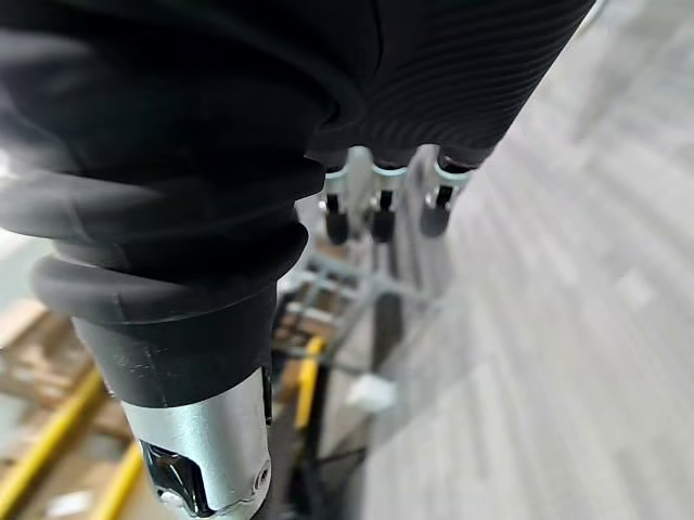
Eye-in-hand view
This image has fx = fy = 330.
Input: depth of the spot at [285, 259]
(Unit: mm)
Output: 66 millimeters
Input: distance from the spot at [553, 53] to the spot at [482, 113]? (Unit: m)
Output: 0.017 meters
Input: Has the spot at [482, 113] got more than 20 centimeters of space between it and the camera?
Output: no
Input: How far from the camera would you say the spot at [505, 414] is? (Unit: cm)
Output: 78.8 centimeters
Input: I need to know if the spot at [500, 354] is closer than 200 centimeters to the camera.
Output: yes
